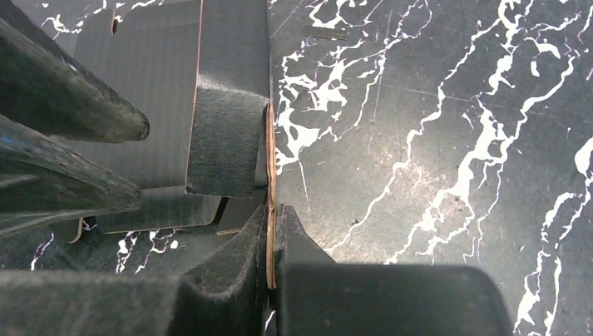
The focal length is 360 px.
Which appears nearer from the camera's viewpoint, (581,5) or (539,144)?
(539,144)

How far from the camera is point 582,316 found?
0.189 metres

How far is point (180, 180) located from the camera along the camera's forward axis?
20.3 centimetres

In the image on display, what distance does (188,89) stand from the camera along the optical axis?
22.0 centimetres

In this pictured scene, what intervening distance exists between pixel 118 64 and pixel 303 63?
0.120m

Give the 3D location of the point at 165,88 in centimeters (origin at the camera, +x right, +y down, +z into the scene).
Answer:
(-8.0, -4.9, 22.0)

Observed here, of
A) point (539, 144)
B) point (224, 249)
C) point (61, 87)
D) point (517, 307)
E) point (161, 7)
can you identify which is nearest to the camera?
point (224, 249)

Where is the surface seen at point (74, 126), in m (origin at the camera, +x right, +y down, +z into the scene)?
(-0.092, -0.017, 0.148)

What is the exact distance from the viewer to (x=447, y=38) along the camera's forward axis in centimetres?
24.7

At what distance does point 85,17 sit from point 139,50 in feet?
0.183

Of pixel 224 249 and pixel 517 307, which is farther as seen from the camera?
pixel 517 307

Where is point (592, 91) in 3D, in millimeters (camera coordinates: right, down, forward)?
(193, -50, 234)

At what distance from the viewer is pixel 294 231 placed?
0.111m

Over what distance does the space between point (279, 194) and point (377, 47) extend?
120 mm

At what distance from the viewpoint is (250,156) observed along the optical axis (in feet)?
0.384

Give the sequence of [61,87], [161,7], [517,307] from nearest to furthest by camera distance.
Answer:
[61,87] < [517,307] < [161,7]

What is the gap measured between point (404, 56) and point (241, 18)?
5.83 inches

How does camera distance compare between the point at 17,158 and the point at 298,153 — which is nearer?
the point at 17,158

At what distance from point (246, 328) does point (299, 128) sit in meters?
0.159

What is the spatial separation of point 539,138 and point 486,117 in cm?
3.3

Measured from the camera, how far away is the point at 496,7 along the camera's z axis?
256 mm

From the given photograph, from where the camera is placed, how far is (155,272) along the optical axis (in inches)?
7.61

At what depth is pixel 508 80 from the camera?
236mm
